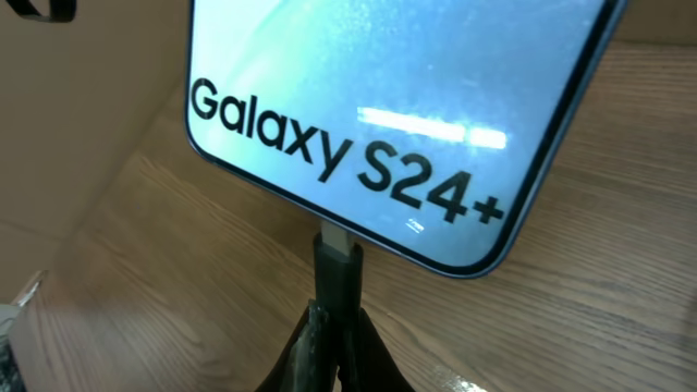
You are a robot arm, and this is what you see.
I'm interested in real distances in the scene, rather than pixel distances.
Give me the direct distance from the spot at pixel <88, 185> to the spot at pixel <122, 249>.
17.3 cm.
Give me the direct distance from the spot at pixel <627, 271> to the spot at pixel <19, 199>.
87.7 cm.
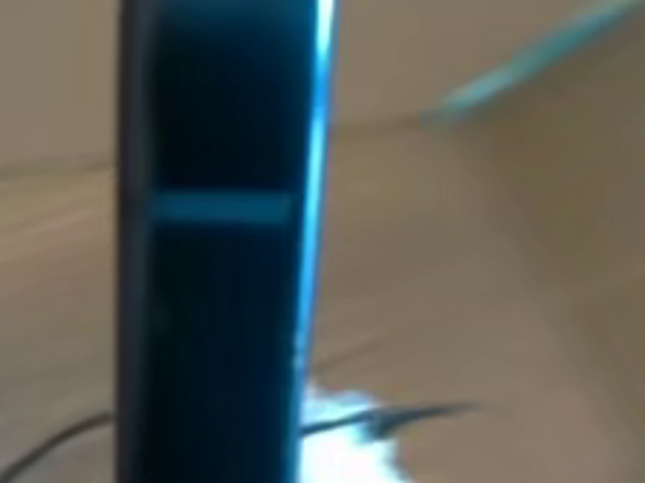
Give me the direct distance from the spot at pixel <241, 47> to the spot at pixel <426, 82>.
79.2 cm.
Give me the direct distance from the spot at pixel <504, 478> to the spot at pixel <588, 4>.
39.7 cm.
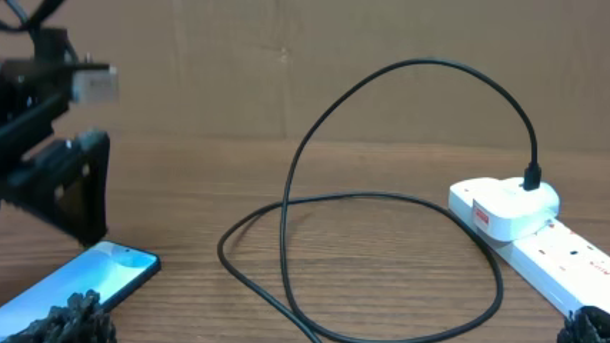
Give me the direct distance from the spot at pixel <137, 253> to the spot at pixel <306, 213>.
16.2 cm.
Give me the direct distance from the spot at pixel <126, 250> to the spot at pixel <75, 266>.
4.2 cm.
